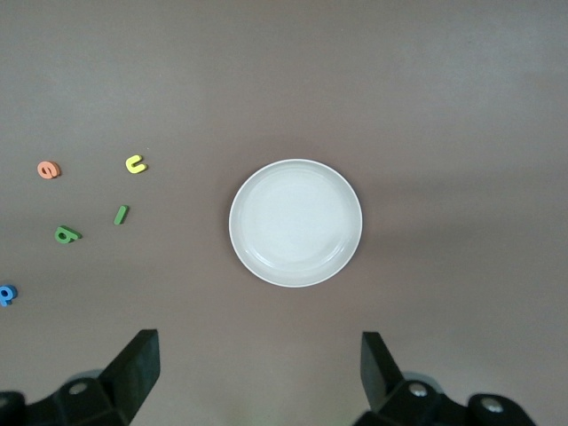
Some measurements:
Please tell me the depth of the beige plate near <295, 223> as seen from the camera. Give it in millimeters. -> about 530 millimeters
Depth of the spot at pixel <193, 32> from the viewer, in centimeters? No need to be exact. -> about 46 centimeters
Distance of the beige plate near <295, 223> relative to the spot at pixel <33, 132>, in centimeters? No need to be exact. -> about 40 centimeters
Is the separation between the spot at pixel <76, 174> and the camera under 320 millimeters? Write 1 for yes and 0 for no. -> 0
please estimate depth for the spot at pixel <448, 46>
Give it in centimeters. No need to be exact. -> about 47 centimeters
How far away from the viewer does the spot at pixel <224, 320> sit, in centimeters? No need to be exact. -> about 57 centimeters
